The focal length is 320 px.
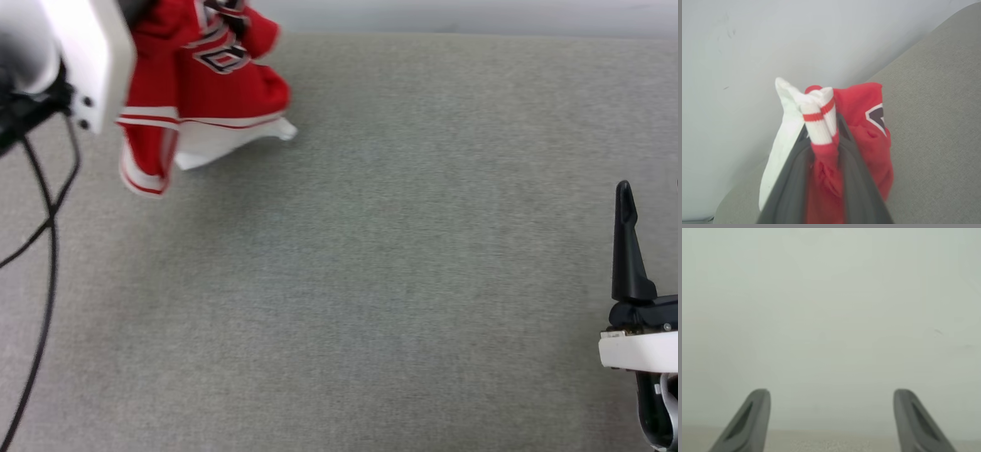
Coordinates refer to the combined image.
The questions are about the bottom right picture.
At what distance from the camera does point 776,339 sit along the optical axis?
1.901 feet

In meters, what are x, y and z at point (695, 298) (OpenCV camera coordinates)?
(-0.250, -0.076, 0.584)

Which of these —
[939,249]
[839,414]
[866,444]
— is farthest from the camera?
[839,414]

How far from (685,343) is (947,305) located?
1.599ft

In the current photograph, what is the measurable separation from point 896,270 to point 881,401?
0.23 metres

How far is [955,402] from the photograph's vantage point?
0.56 m

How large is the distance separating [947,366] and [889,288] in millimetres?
170

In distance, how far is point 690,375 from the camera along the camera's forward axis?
62.7cm

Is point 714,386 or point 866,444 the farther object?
point 714,386

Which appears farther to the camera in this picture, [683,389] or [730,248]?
[683,389]

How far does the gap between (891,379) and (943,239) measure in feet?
0.79

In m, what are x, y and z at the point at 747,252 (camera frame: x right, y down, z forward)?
(-0.142, -0.147, 0.550)

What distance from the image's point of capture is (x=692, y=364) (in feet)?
2.04

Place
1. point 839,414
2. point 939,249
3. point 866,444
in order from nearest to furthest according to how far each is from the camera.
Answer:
point 866,444, point 939,249, point 839,414

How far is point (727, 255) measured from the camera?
557mm

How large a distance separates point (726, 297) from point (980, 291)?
1.417 ft

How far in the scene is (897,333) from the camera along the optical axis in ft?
1.78

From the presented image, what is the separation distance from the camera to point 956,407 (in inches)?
22.00

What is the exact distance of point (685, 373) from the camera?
627mm

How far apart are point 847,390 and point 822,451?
22.5 cm

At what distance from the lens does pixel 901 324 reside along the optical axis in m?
0.54

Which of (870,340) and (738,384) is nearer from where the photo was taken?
(870,340)

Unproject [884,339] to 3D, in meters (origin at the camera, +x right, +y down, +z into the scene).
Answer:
(0.092, -0.001, 0.549)
